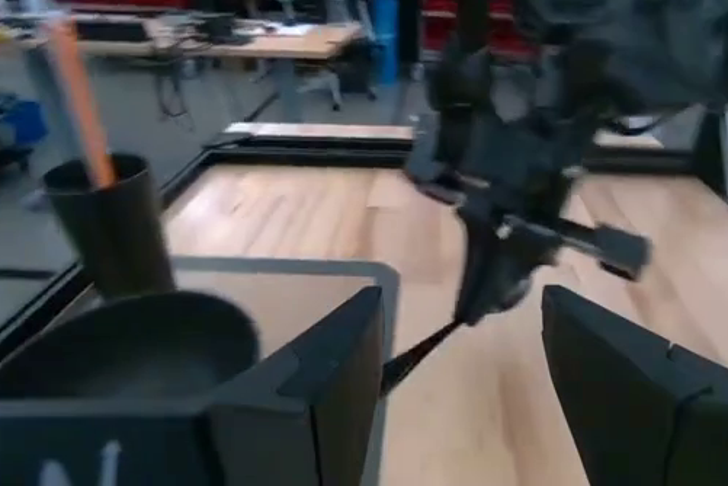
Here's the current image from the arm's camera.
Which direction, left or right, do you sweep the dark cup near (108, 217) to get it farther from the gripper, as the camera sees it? Left
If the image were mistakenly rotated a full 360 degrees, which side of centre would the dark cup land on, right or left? Left
